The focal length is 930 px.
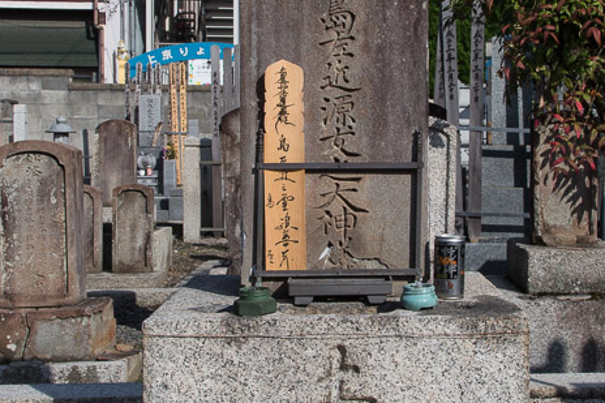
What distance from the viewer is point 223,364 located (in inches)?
128

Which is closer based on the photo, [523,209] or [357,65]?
[357,65]

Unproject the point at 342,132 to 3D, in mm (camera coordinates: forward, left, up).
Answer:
(3842, -166, 286)

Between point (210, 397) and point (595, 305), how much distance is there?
356cm

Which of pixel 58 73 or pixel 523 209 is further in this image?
pixel 58 73

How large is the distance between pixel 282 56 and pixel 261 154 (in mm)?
411

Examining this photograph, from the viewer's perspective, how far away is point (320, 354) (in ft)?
10.6

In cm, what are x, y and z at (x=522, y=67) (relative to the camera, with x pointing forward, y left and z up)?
(656, -156, 96)

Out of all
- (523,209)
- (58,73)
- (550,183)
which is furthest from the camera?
(58,73)

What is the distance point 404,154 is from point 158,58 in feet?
64.1

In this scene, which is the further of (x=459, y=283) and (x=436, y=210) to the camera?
(x=436, y=210)

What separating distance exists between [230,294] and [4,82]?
20178mm

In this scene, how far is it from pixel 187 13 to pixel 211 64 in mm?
7193

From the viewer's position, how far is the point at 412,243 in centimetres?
379

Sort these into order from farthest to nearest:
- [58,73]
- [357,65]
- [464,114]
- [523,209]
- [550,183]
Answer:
[58,73]
[464,114]
[523,209]
[550,183]
[357,65]

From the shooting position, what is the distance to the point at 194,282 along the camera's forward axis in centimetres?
422

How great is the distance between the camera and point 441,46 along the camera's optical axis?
10055mm

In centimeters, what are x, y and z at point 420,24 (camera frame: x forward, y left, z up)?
(386, -49, 74)

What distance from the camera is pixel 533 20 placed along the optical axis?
6.18m

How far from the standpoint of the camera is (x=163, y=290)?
30.4ft

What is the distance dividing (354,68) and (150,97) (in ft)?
48.7

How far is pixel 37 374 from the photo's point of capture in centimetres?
656

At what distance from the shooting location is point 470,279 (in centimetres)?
419
